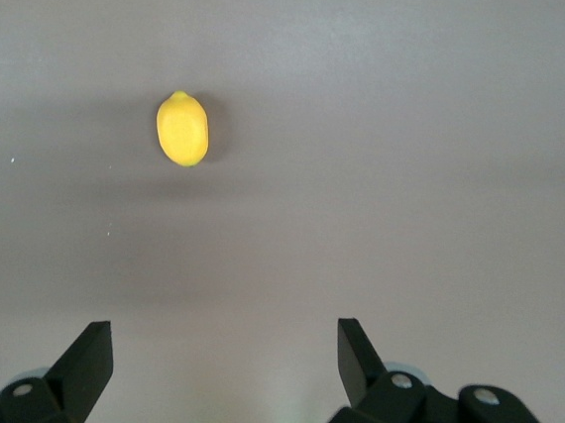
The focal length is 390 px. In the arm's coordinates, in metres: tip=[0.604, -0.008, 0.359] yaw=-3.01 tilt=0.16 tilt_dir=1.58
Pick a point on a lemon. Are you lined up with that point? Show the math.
Lemon: pixel (182, 121)
Going straight down, the gripper lands at: (244, 158)
Gap right in the picture ~ -0.068 m
Gap up in the picture ~ 0.056 m
Picture right, in the arm's axes = (cos(yaw), sin(yaw)) = (cos(-3.01), sin(-3.01)) = (-0.991, -0.131)
Picture up, in the arm's axes = (-sin(yaw), cos(yaw)) = (0.131, -0.991)
Move = gap right * picture right + gap up * picture up = -0.068 * (-0.991, -0.131) + 0.056 * (0.131, -0.991) = (0.075, -0.047) m
New position = tip + move = (0.604, -0.008) + (0.075, -0.047) = (0.679, -0.055) m
Distance to move = sqrt(0.075**2 + (-0.047)**2) = 0.089 m
Lined up (within 0.02 m)? 0.089 >= 0.02, so no
